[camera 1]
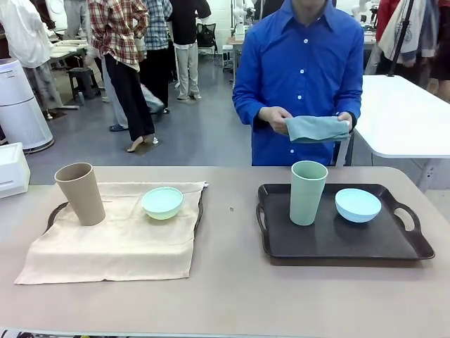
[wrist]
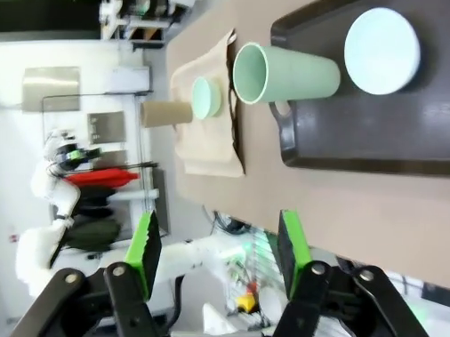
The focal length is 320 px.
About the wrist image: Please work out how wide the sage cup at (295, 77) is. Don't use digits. Seven centimetres
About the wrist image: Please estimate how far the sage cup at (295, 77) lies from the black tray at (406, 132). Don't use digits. Eighteen centimetres
